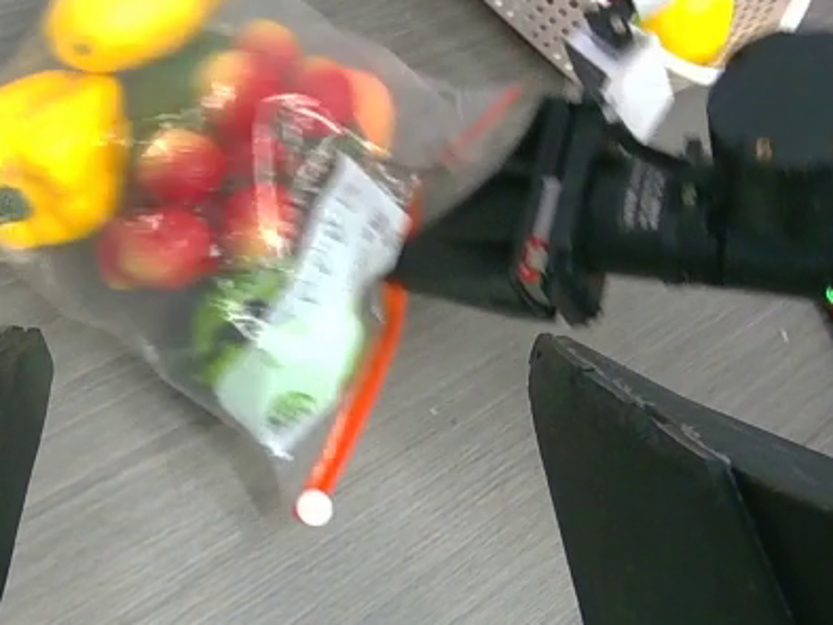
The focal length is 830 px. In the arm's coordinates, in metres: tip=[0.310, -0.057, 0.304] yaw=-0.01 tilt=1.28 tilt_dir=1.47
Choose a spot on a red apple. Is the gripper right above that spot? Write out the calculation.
Red apple: at (182, 165)
Going straight down, the gripper lands at: (122, 495)
Error right in the image: about 0.008 m
Error up in the image: about 0.136 m
Image right, in the arm's axes = (cos(yaw), sin(yaw)) = (cos(-0.01), sin(-0.01)) = (1.000, -0.010)
Image up, in the arm's axes = (-sin(yaw), cos(yaw)) = (0.010, 1.000)
Move = error right * image right + error up * image up = 0.008 * (1.000, -0.010) + 0.136 * (0.010, 1.000) = (0.009, 0.136) m
New position = tip + move = (0.310, -0.057) + (0.009, 0.136) = (0.319, 0.079) m
Length of the move = sqrt(0.009^2 + 0.136^2) = 0.136 m
Lined up (within 0.02 m)? 0.136 >= 0.02, so no
